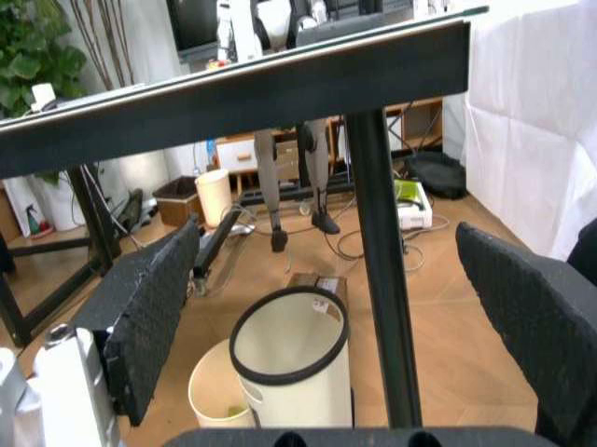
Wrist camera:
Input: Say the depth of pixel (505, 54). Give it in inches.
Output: It's roughly 51.0 in from the lens.
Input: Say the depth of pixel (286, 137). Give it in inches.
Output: It's roughly 93.1 in from the lens.
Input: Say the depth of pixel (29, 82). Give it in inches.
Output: It's roughly 91.6 in from the lens.
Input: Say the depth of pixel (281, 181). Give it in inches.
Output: It's roughly 91.2 in from the lens.
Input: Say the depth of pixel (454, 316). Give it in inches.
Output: It's roughly 44.8 in from the lens.
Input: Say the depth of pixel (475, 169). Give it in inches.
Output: It's roughly 64.2 in from the lens.
